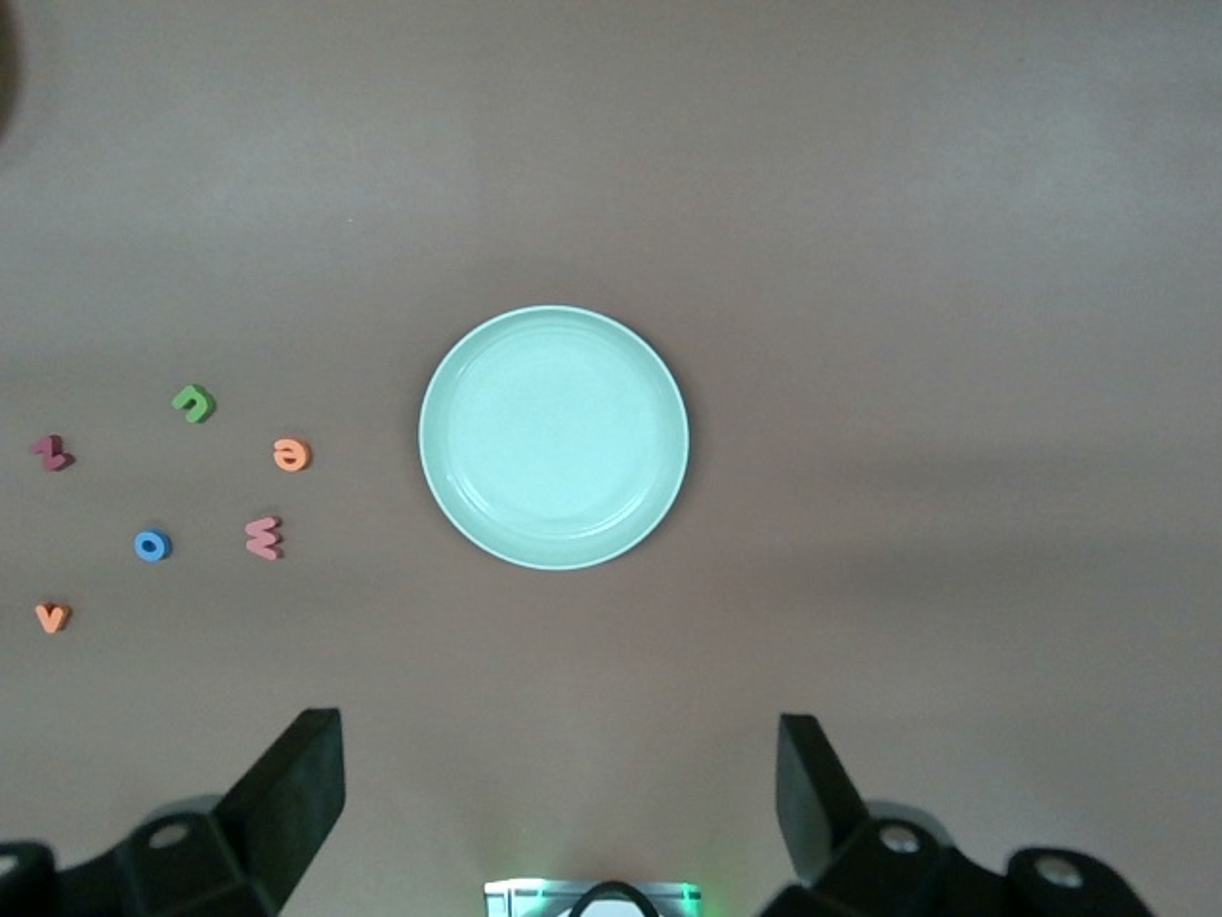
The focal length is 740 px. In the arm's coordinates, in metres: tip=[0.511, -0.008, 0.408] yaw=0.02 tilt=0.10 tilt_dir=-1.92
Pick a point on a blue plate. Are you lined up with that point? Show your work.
Blue plate: at (554, 419)
Going straight down, the gripper lands at: (615, 427)
Error right in the image ≈ -0.046 m
Error up in the image ≈ 0.006 m
Image right, in the arm's axes = (cos(yaw), sin(yaw)) = (cos(0.02), sin(0.02)) = (1.000, 0.020)
Image up, in the arm's axes = (-sin(yaw), cos(yaw)) = (-0.020, 1.000)
Move = error right · image right + error up · image up = -0.046 · (1.000, 0.020) + 0.006 · (-0.020, 1.000) = (-0.046, 0.005) m
New position = tip + move = (0.511, -0.008) + (-0.046, 0.005) = (0.465, -0.003) m
Distance to move = √((-0.046)² + 0.005²) = 0.046 m
Lined up (within 0.02 m)? 0.046 ≥ 0.02, so no
